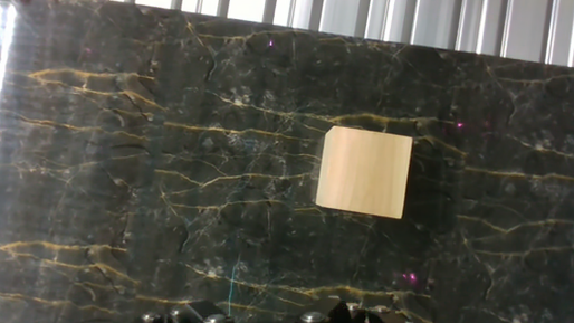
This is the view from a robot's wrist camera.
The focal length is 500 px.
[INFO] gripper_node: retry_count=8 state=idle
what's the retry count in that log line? It's 8.
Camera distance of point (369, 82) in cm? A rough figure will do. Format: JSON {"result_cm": 44}
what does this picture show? A light wooden block on a black marble-patterned surface with gold veining, seen from a wrist or gripper camera.
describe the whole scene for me A pale wooden block sits on a dark, marble-look surface with gold and whitish veins. A ribbed, silvery-white strip runs along the top edge, and parts of what looks like the gripper poke in at the bottom. A few small magenta spots show on the surface.
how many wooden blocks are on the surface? There is one wooden block.
